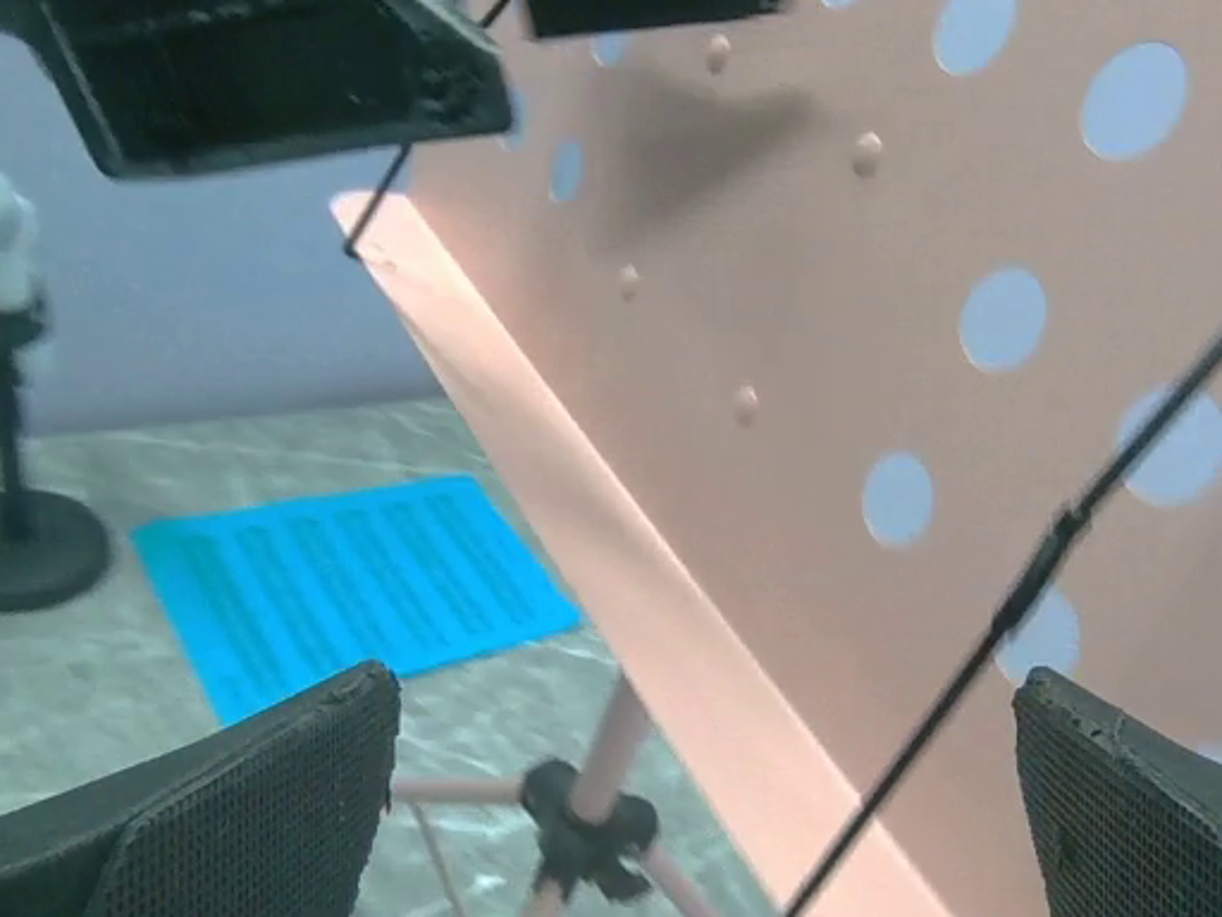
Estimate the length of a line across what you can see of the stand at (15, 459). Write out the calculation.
Physical size ≈ 20.3 cm
Edge pixels: (15, 314), (15, 610)
Apparent size = 610 - 314 = 296 px
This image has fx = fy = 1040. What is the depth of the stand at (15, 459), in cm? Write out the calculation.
Distance = focal length * physical size / apparent size = 1040 * 20.3 / 296 = 71.3 cm
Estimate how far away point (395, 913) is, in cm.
64.8
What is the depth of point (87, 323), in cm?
82.8
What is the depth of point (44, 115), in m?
0.712
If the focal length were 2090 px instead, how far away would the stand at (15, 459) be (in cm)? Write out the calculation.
Distance = focal length * physical size / apparent size = 2090 * 20.3 / 296 = 143.3 cm
